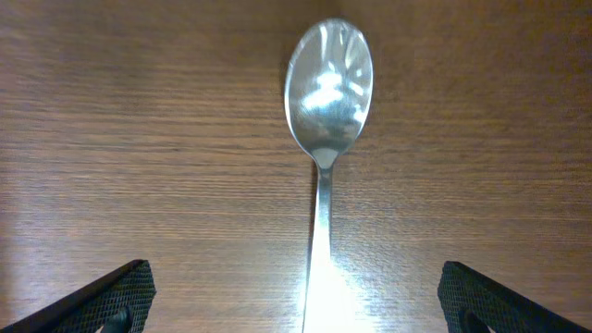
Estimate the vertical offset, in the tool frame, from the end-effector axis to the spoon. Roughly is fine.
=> Nudge it 2 inches up.
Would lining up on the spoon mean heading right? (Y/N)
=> Y
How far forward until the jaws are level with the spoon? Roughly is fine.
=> Still 3 inches.
